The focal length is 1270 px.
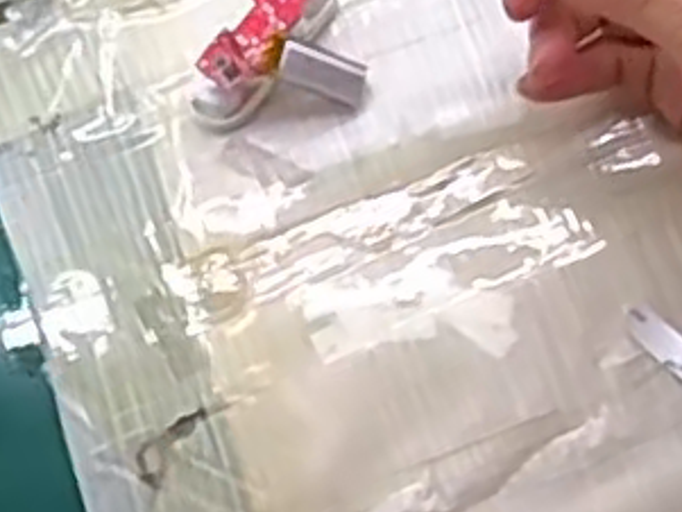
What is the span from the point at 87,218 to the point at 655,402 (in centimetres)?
18.5

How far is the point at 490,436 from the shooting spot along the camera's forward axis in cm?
37.4

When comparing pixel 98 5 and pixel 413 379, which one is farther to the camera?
pixel 98 5

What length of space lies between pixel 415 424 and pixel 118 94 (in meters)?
0.145

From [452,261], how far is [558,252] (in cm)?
3.3

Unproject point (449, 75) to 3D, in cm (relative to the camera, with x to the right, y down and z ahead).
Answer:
(3.5, -5.8, 40.9)

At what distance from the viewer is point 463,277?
1.276 feet

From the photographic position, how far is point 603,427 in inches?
14.61

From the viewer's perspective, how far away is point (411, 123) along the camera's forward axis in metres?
0.405

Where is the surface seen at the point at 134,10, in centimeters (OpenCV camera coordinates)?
(-6.7, -8.1, 42.4)

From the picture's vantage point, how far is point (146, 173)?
410 mm

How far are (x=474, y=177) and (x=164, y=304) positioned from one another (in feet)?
0.340

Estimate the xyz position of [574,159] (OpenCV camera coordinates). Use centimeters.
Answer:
(7.4, -3.0, 39.7)

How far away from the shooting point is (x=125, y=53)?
1.382 ft

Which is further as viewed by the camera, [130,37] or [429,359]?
[130,37]

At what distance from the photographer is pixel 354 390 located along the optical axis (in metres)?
0.383

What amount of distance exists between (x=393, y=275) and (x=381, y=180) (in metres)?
0.031

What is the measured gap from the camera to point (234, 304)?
15.49 inches

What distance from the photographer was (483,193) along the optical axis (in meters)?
0.398

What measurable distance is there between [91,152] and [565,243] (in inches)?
6.04
